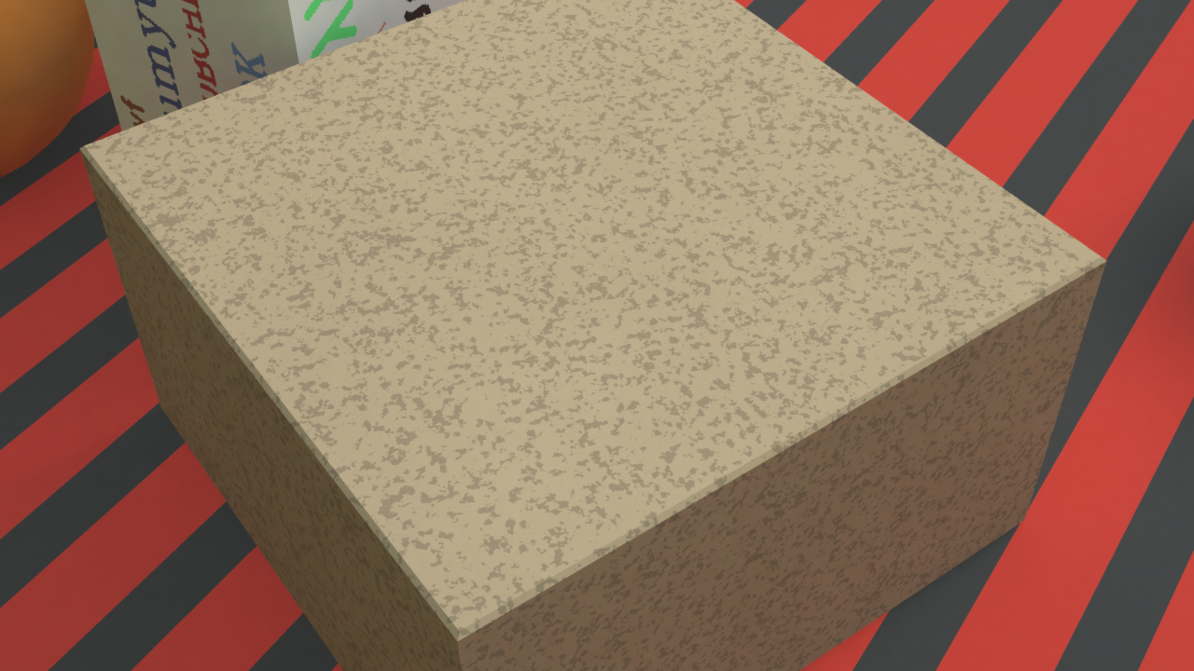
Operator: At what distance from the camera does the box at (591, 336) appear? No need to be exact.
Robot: approximately 24cm
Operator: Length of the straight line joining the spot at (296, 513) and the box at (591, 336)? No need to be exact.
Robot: approximately 6cm
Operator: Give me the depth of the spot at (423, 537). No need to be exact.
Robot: approximately 21cm
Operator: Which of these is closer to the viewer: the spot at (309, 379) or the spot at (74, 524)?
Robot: the spot at (309, 379)
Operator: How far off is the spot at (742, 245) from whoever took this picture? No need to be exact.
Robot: approximately 25cm
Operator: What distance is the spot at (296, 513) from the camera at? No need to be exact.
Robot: approximately 25cm
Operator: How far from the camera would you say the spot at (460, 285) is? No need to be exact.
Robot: approximately 25cm
